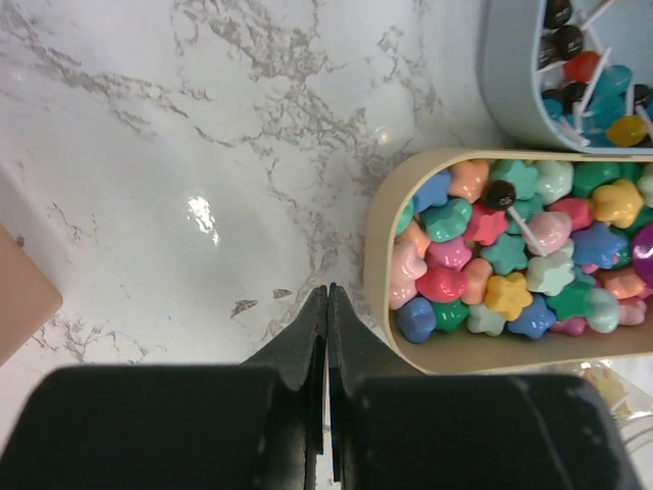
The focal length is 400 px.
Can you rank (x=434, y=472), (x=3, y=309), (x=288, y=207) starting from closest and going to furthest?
1. (x=434, y=472)
2. (x=3, y=309)
3. (x=288, y=207)

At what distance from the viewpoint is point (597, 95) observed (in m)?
0.19

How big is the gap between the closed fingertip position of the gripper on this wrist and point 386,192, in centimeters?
5.7

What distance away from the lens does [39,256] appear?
175 millimetres

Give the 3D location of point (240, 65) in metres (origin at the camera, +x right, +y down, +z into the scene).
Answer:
(-0.039, -0.077, 0.169)

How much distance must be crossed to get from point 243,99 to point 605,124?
0.17 metres

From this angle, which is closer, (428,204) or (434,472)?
(434,472)

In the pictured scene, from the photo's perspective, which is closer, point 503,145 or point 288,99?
point 288,99

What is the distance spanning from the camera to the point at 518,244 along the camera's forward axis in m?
0.20

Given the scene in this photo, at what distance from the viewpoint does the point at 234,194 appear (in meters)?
0.18

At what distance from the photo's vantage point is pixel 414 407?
32 millimetres

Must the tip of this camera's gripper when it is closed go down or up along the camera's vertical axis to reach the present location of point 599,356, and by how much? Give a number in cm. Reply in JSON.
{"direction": "down", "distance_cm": 3.8}

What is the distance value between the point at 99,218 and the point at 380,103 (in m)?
0.14

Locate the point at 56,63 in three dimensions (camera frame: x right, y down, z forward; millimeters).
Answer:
(-109, -72, 156)

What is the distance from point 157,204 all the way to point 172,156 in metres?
0.02

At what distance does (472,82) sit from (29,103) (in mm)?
193

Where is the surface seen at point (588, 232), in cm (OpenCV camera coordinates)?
(13.0, -0.7, 20.1)

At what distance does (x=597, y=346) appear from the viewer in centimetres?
20.9

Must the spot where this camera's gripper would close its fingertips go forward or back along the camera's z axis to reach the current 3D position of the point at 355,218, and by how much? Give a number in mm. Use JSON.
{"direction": "forward", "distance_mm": 50}

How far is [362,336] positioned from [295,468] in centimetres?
4.0

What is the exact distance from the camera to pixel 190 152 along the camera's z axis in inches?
6.90

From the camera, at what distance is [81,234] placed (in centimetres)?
17.6

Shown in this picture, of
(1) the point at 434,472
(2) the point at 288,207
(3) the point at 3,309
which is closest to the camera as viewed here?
(1) the point at 434,472

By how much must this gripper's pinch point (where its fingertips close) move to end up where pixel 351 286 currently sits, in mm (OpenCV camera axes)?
(12, 2, 60)

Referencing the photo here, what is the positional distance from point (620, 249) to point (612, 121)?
2.55 inches

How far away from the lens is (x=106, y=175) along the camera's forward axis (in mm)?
171

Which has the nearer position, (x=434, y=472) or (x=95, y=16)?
(x=434, y=472)
